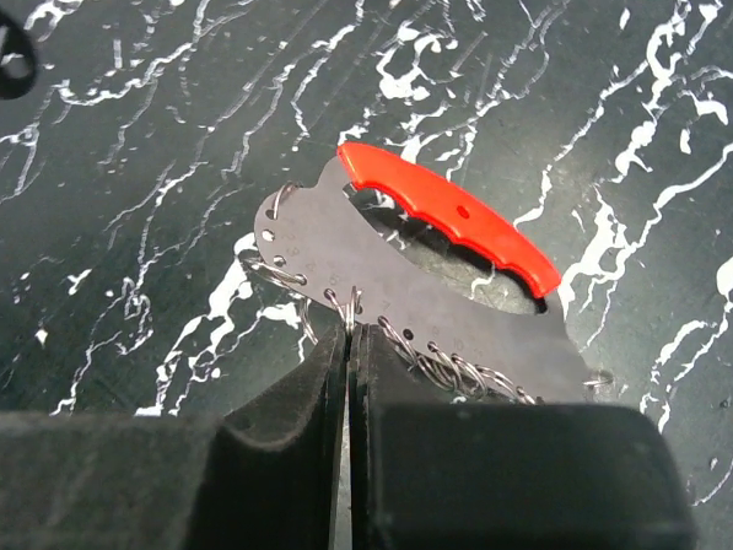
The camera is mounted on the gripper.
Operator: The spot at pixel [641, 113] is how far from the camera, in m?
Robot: About 0.229m.
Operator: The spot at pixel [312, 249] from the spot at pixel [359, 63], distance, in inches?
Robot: It's about 5.4in.
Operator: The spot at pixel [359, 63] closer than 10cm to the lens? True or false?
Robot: false
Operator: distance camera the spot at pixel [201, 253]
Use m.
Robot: I'd estimate 0.248m.
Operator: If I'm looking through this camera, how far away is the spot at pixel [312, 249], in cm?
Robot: The spot at pixel [312, 249] sits about 15.9cm away.
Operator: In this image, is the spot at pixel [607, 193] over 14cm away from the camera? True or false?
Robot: true
